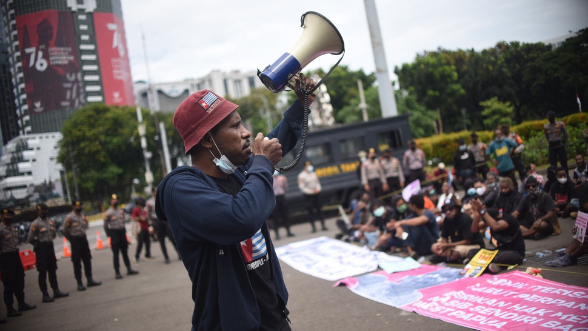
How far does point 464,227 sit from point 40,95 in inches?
270

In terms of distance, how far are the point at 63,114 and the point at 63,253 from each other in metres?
2.99

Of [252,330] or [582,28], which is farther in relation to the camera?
[582,28]

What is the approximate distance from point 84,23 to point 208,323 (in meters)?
7.91

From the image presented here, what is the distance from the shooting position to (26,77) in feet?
22.1

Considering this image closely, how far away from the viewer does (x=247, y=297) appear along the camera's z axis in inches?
76.3

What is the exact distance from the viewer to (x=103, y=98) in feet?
50.7

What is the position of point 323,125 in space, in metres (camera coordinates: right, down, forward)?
(1.15, -1.56, 17.62)

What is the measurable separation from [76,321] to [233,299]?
607cm

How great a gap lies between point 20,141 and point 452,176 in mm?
9557

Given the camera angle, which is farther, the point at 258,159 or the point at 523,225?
the point at 523,225

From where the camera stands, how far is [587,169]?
531cm

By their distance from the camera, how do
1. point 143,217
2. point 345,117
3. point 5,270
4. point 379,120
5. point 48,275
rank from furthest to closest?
1. point 345,117
2. point 379,120
3. point 143,217
4. point 48,275
5. point 5,270

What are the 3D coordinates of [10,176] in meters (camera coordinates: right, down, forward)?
(-4.44, 0.17, 7.04)

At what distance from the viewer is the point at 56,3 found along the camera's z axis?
23.5 ft

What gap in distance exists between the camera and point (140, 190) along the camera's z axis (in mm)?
49312

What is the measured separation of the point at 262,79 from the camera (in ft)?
7.62

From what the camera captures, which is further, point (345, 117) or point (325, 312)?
point (345, 117)

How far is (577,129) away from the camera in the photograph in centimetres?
505

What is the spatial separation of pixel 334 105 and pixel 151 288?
4151cm

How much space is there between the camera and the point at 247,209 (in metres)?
1.80

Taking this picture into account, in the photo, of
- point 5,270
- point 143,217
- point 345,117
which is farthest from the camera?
point 345,117

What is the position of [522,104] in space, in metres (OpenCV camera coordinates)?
(2.94, -0.79, 5.80)
